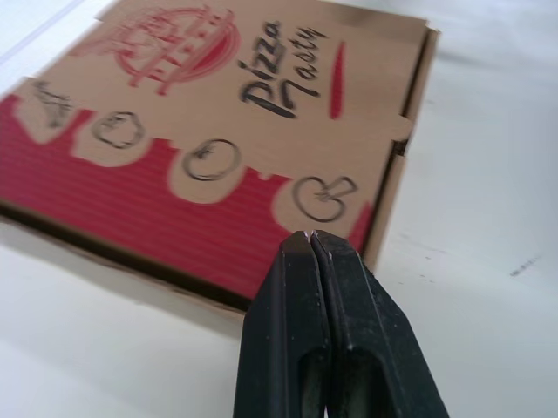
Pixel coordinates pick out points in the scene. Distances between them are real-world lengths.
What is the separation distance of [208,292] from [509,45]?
0.28 meters

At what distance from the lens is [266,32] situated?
0.19m

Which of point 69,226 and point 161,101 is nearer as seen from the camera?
point 69,226

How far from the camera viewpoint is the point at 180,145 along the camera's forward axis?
0.14 meters

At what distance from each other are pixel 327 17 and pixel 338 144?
0.09 meters

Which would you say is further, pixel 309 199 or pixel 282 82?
pixel 282 82

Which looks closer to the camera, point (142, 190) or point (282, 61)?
point (142, 190)

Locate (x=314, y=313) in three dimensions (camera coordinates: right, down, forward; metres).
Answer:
(0.006, 0.019, 0.061)

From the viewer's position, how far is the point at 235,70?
173 mm

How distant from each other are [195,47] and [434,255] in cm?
16.1

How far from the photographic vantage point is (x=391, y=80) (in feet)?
0.54

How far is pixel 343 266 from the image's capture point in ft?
0.23

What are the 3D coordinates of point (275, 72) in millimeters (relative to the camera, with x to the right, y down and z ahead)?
(-2, -68, 171)

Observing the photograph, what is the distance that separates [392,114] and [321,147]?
39mm

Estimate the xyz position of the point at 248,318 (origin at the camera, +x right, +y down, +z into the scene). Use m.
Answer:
(-0.006, 0.021, 0.068)

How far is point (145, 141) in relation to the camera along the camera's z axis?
0.15 m

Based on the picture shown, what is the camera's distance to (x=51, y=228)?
13.3 cm

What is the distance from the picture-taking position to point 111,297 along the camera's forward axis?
150 millimetres

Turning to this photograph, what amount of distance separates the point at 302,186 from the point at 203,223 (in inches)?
1.54

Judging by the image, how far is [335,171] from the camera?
13.5cm

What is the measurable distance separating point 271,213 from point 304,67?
0.288ft
